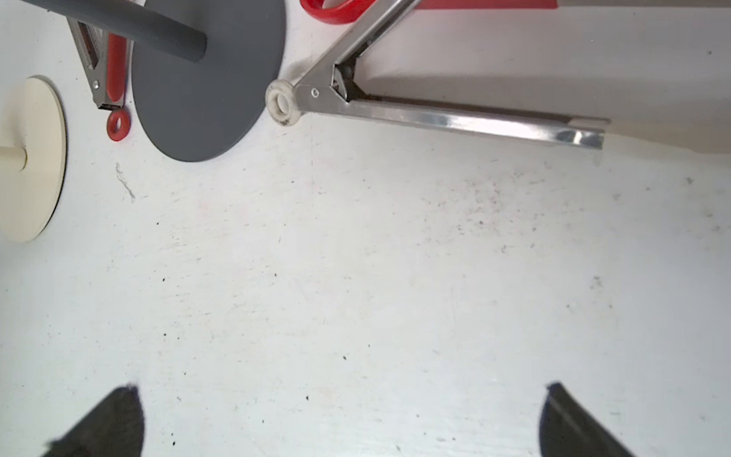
The photo places pixel (230, 432) at a depth of 27.0 centimetres.
The distance from the camera to pixel (59, 128) is 35.6 centimetres.
From the lens, pixel (142, 106) is about 29.8 centimetres away.
The z-distance from the camera to pixel (394, 86) is 21.2 centimetres.
Straight-line distance, pixel (142, 106) to pixel (688, 360): 32.2 centimetres.
The direct distance between pixel (157, 359) and pixel (317, 0) works out to 23.6 centimetres.
The Euclidean distance from pixel (394, 86) to pixel (59, 128) measures 31.3 centimetres.
